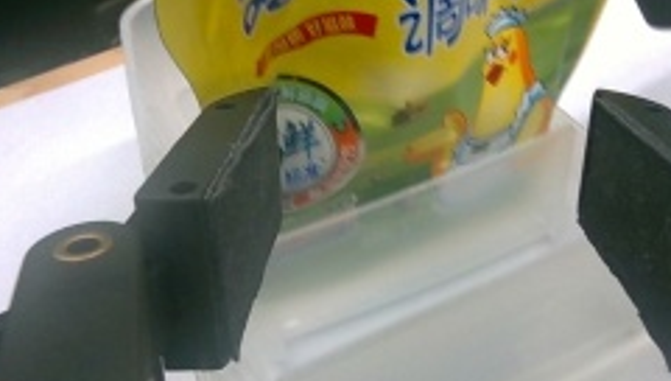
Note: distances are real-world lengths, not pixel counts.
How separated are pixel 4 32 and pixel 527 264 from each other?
1.740m

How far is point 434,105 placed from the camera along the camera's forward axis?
0.172 m

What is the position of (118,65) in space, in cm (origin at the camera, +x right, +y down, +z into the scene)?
(-14.6, -8.5, 42.5)

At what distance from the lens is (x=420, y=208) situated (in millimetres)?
207

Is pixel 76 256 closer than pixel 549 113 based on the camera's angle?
Yes

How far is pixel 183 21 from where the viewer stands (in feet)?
0.441

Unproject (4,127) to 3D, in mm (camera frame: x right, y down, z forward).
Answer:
(-200, -39, 388)

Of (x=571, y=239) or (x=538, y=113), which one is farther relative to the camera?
(x=571, y=239)

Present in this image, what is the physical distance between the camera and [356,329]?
0.242 meters

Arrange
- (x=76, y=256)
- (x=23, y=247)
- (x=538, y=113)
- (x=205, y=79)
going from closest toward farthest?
(x=76, y=256) < (x=205, y=79) < (x=538, y=113) < (x=23, y=247)

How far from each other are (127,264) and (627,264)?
0.073 m

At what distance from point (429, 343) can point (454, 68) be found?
11.3 centimetres

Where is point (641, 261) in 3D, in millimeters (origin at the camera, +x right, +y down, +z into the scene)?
(46, 11, 88)

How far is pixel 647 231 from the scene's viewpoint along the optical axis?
0.282ft

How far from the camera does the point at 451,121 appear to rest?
0.594ft

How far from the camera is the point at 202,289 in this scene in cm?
8.2

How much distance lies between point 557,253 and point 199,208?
0.205 metres

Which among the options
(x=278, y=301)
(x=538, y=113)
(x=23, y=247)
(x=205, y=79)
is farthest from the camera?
(x=23, y=247)

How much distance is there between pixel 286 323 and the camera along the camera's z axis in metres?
0.245

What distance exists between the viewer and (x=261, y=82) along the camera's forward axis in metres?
0.154

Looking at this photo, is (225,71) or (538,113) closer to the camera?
(225,71)

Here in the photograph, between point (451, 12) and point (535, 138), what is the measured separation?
7.4 cm

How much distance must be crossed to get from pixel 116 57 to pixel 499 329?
0.364 meters
